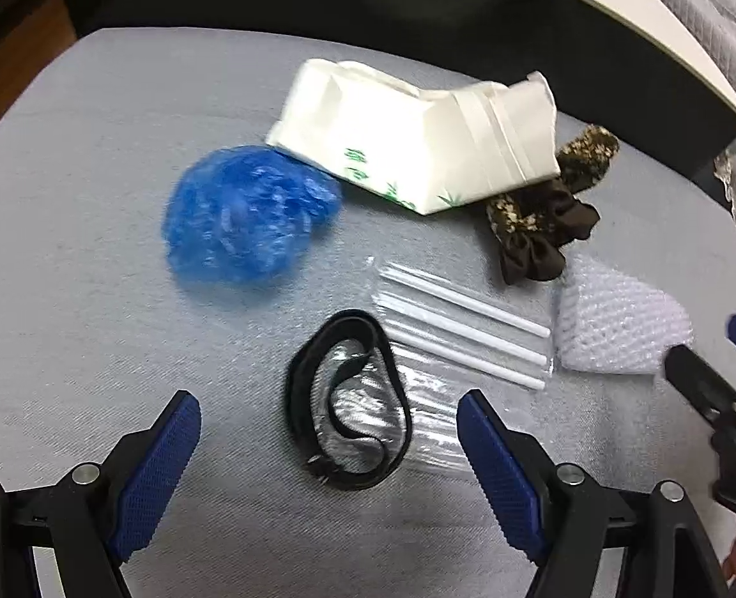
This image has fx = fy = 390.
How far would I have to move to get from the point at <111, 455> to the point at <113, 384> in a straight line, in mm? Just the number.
80
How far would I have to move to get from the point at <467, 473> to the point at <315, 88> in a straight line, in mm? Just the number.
190
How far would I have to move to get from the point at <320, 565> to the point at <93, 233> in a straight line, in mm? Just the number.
183
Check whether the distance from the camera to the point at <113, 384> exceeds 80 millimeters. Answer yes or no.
Yes
